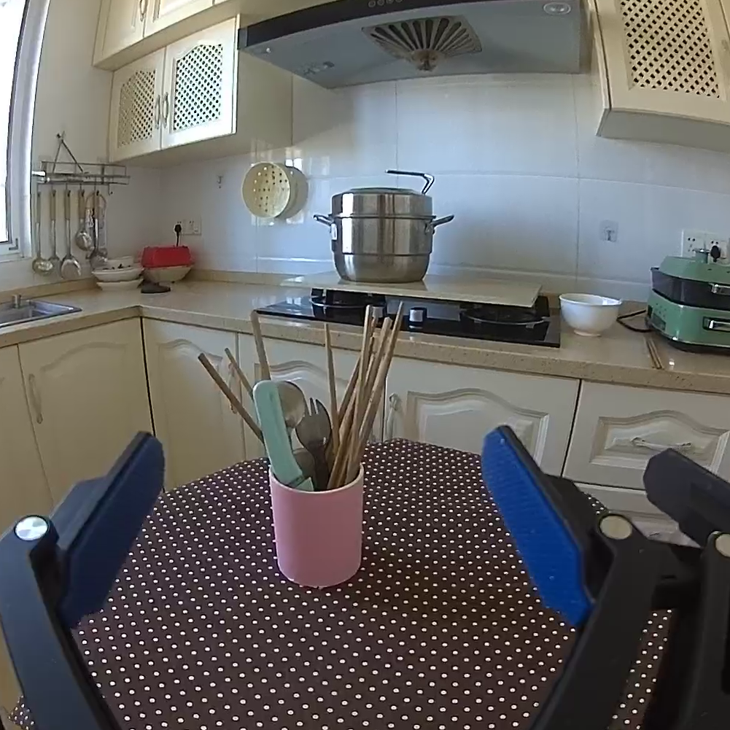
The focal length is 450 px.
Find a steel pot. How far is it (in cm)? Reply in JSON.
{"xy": [381, 235], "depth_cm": 112.4}
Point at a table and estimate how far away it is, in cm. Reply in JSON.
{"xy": [391, 666], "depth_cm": 25.8}
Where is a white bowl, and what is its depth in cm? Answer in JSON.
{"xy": [589, 312], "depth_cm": 85.5}
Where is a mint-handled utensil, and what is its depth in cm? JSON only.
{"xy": [272, 432], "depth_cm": 37.2}
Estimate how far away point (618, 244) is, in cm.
111.4
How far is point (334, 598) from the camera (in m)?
0.34
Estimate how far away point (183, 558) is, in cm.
38.5
